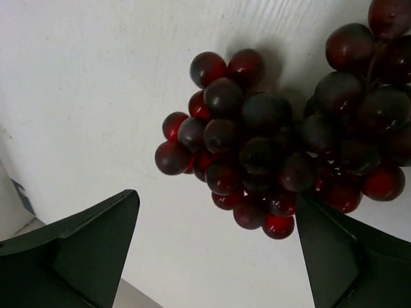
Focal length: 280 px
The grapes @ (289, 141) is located 4.8 centimetres from the end effector's fingertips.
